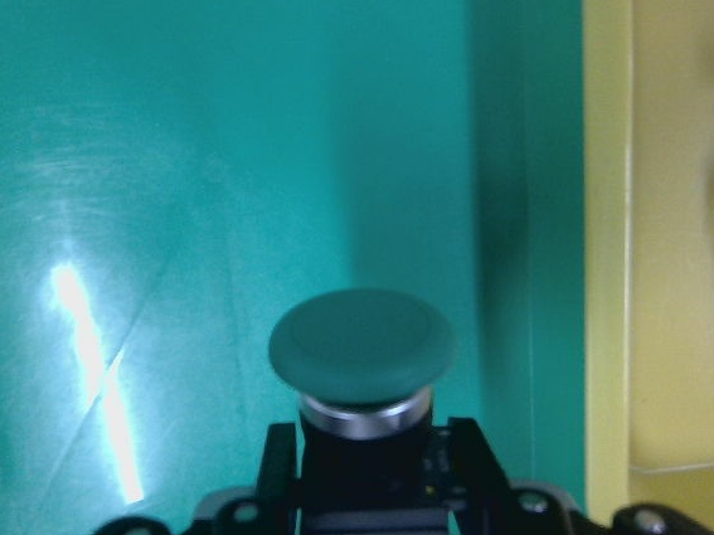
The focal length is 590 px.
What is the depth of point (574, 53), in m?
0.171
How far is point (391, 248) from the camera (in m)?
0.205
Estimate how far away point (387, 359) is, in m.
0.124
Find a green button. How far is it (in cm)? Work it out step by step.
Position in the image: (363, 345)
Opposite edges: (270, 346), (453, 346)
Span in pixels = 453 - 270 = 183 px
Real span ≈ 4.1 cm
Distance from the camera = focal length * real span / span in pixels = 590 * 4.1 / 183 = 13.2 cm
